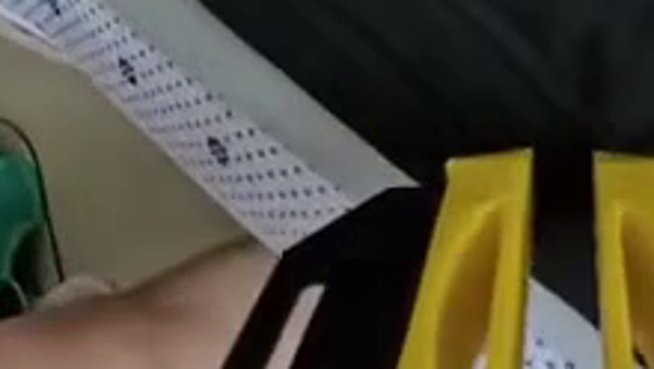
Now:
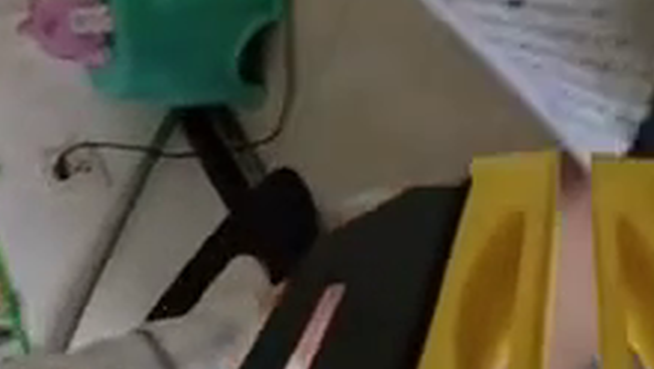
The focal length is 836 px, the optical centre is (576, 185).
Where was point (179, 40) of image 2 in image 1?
out of view
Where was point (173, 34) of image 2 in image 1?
out of view
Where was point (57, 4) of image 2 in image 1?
out of view
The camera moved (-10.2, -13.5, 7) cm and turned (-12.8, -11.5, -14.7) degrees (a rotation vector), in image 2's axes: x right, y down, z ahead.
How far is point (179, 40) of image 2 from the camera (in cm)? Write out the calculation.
Same point in image 1: out of view, so can't triangulate
Depth by eye ≈ 107.2 cm
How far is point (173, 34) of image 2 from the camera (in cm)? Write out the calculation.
Same point in image 1: out of view, so can't triangulate
Depth by eye ≈ 106.1 cm
